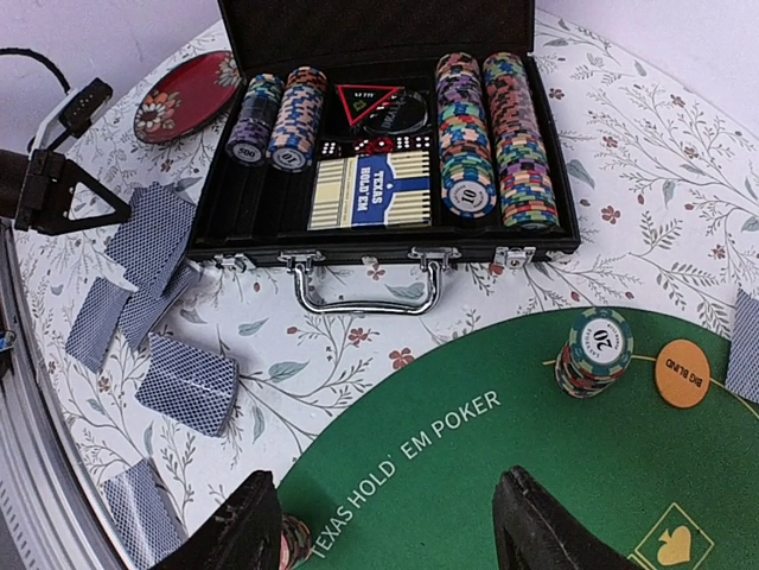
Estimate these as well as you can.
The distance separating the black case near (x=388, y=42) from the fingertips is 14.6 inches.
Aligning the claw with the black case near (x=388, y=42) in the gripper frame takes 0.2 inches to the right and 5.9 inches up.
